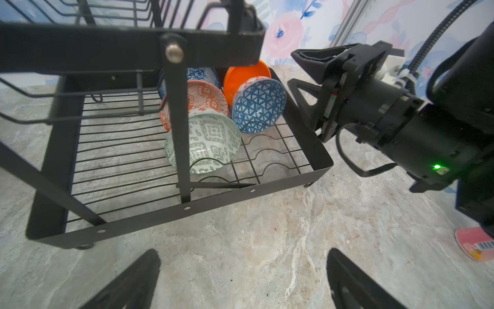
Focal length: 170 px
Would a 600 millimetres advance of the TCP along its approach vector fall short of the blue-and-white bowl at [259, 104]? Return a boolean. false
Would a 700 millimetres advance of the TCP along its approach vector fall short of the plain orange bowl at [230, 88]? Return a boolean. false
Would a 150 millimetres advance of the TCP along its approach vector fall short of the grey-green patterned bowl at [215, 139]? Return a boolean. true
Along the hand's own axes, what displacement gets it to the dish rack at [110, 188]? The TCP reaches the dish rack at [110, 188] after a tool-frame translation of 209 millimetres to the left, 76 millimetres down and 170 millimetres forward.
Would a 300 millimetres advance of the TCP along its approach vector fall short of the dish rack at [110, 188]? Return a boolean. false
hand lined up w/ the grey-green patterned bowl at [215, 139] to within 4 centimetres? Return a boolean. false
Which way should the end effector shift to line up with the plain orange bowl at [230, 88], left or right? Left for the plain orange bowl at [230, 88].
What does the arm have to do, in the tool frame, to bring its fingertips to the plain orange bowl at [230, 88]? Using the gripper's own axes, the move from the fingertips to the plain orange bowl at [230, 88] is 22 millimetres to the left, 47 millimetres up and 344 millimetres forward.
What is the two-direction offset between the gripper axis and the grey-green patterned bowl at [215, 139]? Go 48 millimetres to the left and 28 millimetres down.
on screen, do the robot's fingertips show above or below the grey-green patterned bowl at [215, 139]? The robot's fingertips appear below the grey-green patterned bowl at [215, 139] in the photo.
